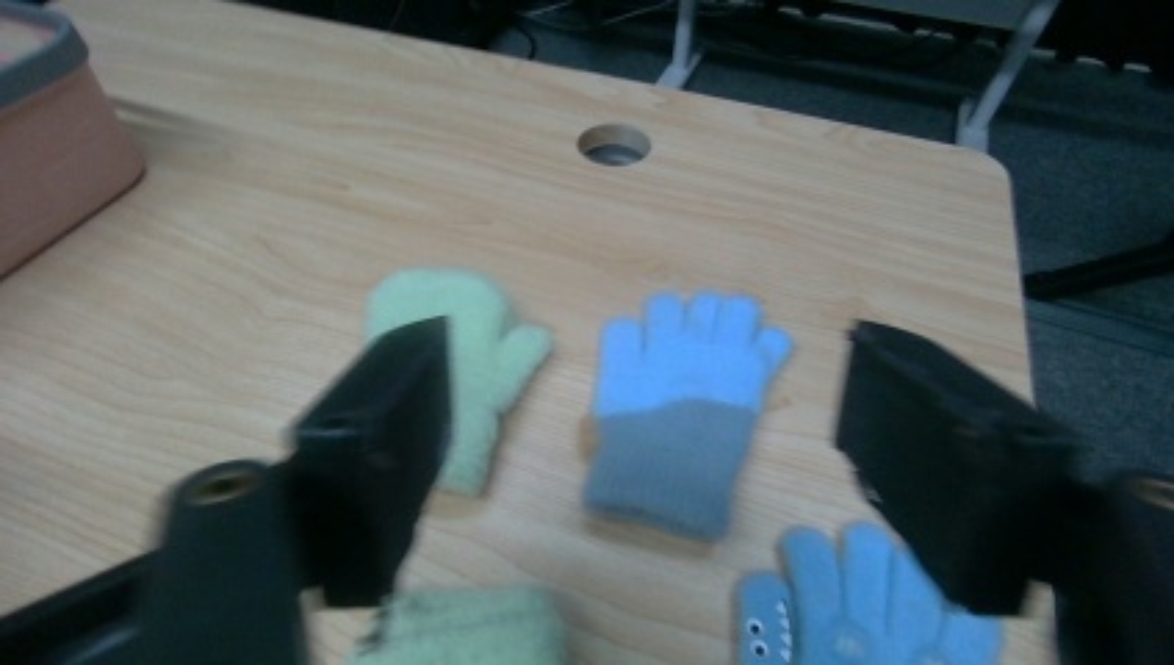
### Which side of the light blue glove seen at (690, 361) needs a block so the green glove seen at (449, 627) can't slide sideways into it, left or right, from the camera's view?
left

### Would it be false to say the green glove seen at (449, 627) is to the left of the light blue glove seen at (690, 361) from the camera's view?
no

### After exchanging the positions of the light blue glove seen at (690, 361) and the green glove seen at (449, 627), would the camera see the green glove seen at (449, 627) as the more distant of the two?
yes

### Viewed upside down, would the green glove seen at (449, 627) look higher in the photo than the light blue glove seen at (690, 361)?
yes

